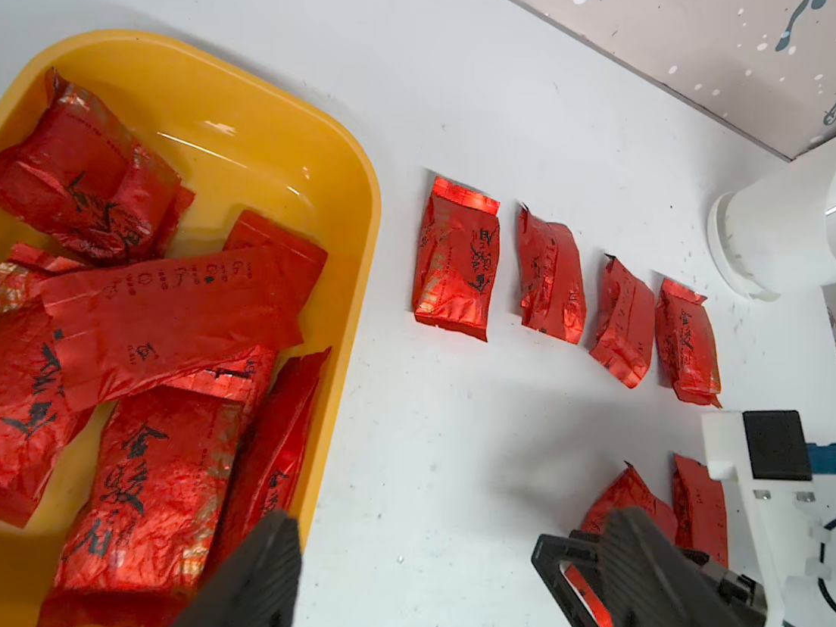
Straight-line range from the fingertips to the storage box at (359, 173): 21.9 cm.
